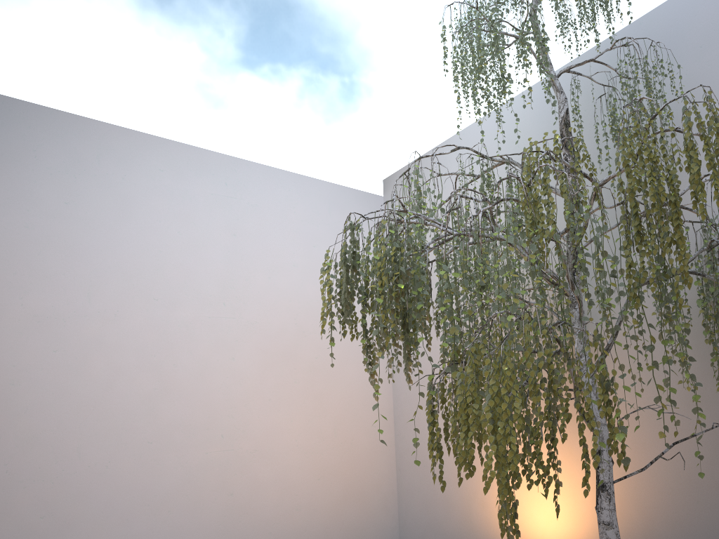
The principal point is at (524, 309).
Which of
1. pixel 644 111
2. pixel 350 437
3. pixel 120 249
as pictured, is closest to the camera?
pixel 644 111

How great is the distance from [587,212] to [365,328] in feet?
3.63

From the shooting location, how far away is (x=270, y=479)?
3.97 m

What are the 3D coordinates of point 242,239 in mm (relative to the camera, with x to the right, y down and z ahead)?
(-2013, -494, 4178)

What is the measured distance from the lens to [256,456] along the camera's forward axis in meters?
3.93

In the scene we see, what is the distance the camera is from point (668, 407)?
3163mm

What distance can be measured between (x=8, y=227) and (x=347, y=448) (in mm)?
2449

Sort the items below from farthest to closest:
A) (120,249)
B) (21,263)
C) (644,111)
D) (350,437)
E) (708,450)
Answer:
(350,437)
(120,249)
(21,263)
(708,450)
(644,111)

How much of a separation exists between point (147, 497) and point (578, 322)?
2701 millimetres

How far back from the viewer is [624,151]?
6.78ft

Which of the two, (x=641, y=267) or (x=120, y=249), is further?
(x=120, y=249)

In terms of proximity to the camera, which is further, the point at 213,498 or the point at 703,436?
the point at 213,498

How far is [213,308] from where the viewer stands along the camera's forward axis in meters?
3.93

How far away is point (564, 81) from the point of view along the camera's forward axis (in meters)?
3.90

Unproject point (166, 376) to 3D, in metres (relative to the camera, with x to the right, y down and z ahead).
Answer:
(-2.21, 0.41, 3.63)

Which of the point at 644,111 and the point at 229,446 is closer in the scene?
the point at 644,111

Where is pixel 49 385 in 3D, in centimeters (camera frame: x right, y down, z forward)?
(-258, 41, 321)

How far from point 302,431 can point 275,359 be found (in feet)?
1.80

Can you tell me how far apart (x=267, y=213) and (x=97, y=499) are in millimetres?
2121

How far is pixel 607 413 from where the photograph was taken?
6.06ft

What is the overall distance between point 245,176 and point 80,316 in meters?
1.45

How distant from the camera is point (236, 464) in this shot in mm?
3828

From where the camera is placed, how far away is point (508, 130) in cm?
421
